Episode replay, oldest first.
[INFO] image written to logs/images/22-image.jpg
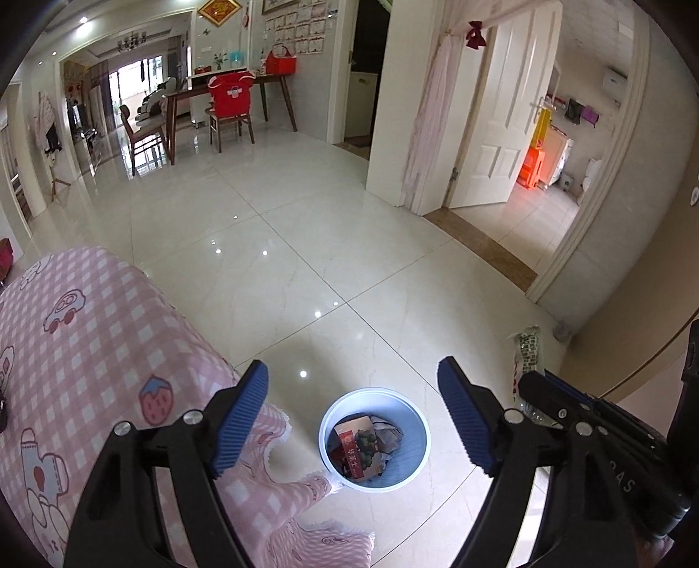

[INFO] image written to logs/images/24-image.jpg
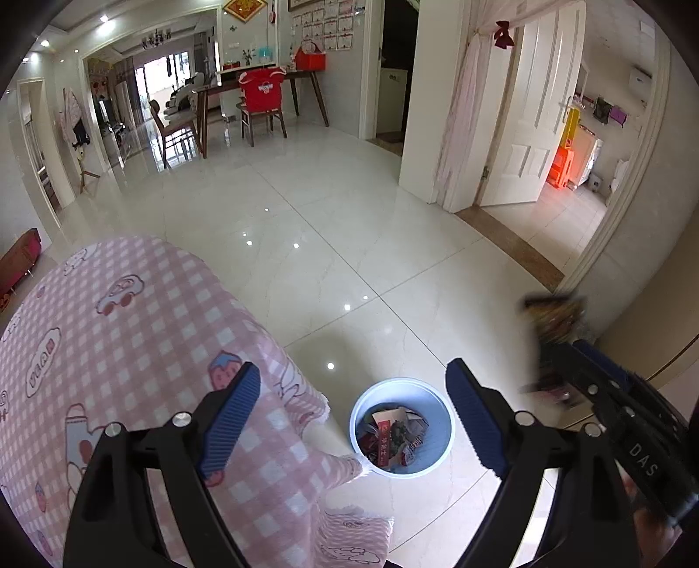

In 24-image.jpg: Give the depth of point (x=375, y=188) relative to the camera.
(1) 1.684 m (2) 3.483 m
(1) 1.684 m
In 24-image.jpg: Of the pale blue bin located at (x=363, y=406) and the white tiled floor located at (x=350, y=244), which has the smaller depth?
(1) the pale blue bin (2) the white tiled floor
(1) the pale blue bin
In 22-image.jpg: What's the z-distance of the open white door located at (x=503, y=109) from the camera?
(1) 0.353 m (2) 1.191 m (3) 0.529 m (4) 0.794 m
(2) 1.191 m
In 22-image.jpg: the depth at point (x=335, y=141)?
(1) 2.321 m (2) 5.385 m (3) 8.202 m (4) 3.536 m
(1) 2.321 m
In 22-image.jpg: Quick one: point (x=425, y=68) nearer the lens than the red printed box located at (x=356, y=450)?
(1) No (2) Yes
(1) No
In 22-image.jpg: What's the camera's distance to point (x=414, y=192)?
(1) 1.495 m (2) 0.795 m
(1) 1.495 m
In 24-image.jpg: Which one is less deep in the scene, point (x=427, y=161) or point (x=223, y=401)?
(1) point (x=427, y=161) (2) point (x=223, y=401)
(2) point (x=223, y=401)
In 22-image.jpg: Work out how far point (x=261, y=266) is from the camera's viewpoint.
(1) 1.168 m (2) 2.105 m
(1) 1.168 m
